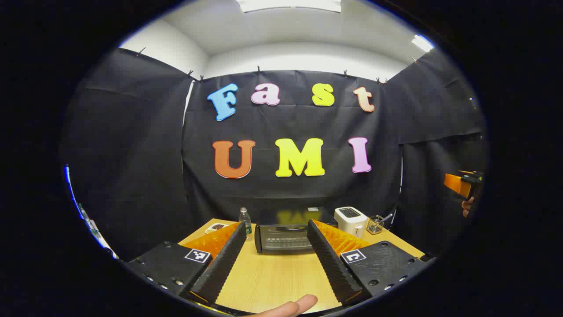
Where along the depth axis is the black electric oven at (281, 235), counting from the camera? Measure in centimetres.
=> roughly 48.1 cm
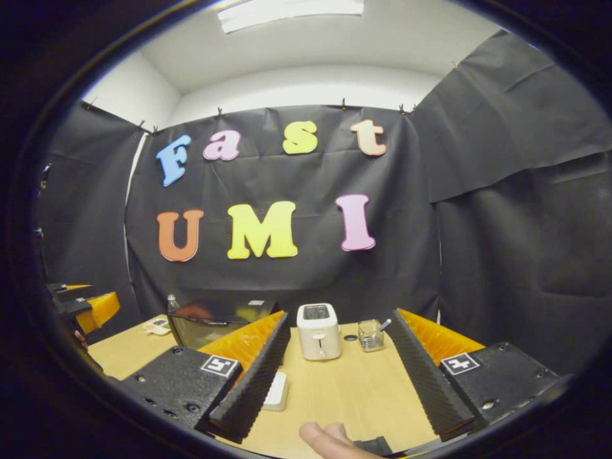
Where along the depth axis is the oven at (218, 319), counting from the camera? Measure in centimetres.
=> roughly 52.2 cm
